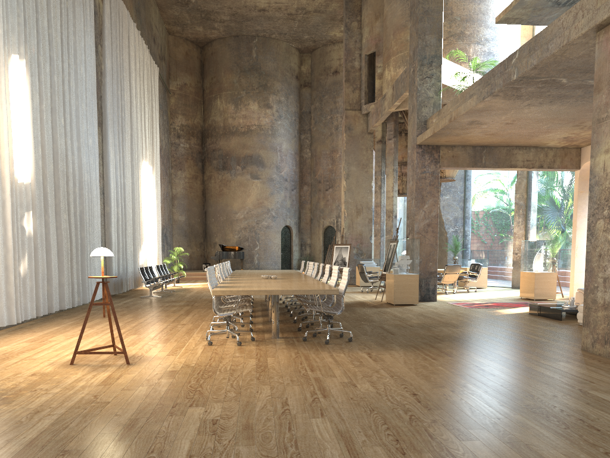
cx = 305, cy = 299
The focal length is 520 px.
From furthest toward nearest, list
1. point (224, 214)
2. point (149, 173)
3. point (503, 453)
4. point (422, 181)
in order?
point (224, 214)
point (149, 173)
point (422, 181)
point (503, 453)

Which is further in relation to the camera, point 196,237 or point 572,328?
point 196,237

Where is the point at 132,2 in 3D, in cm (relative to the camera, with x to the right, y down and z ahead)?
(-579, -997, 1759)

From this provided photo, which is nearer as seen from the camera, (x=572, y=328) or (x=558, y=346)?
(x=558, y=346)

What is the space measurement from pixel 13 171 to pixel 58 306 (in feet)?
9.53

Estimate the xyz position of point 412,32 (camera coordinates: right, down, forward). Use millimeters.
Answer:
(2671, -6636, 13007)

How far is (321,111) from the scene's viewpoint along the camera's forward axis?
2669cm

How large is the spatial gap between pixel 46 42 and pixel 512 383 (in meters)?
10.1

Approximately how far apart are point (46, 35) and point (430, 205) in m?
8.96

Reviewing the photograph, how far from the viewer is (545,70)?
7.58m

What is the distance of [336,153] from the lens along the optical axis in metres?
26.3

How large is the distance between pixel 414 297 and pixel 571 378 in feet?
23.3

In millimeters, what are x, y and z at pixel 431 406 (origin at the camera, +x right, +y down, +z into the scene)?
(1014, 853, 4194)

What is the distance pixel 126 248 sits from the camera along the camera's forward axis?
15.7 metres

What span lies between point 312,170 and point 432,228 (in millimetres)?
15693

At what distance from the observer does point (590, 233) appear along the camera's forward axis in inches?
254

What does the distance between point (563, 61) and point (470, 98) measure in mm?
3031

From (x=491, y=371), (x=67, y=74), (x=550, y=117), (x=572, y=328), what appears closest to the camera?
(x=491, y=371)

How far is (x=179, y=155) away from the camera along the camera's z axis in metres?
25.7

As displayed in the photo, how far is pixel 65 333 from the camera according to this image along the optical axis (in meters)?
7.97

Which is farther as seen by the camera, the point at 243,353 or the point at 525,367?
the point at 243,353

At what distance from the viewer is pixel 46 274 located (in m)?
9.63

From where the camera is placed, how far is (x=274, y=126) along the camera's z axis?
84.5 ft
